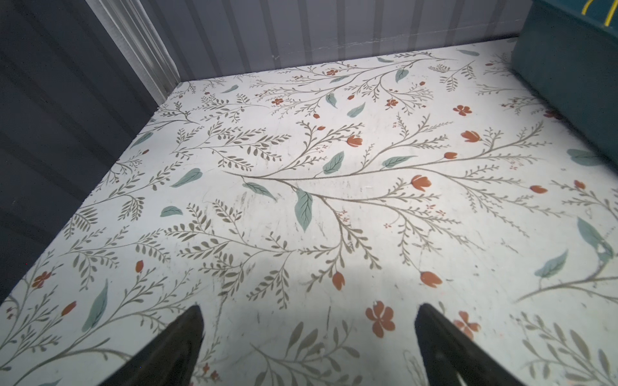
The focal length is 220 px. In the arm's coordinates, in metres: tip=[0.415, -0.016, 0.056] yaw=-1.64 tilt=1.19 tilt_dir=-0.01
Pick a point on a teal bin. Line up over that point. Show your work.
Teal bin: pixel (565, 52)
Spot straight below the gripper: (318, 337)
Offset right in the image ~ 0.223 m
Offset up in the image ~ 0.180 m
Image right, in the arm's axes = (cos(yaw), sin(yaw)) = (cos(-1.64), sin(-1.64)) = (-0.069, -0.998)
Image up, in the arm's axes = (-sin(yaw), cos(yaw)) = (0.998, -0.069)
Move = offset right * image right + offset up * image up = 0.223 * (-0.069, -0.998) + 0.180 * (0.998, -0.069) = (0.164, -0.235) m
Target = tip + move = (0.415, -0.016) + (0.164, -0.235) = (0.579, -0.251) m
Distance to move = sqrt(0.164**2 + (-0.235)**2) = 0.287 m
Lined up before the move (within 0.02 m)? 0.287 >= 0.02, so no
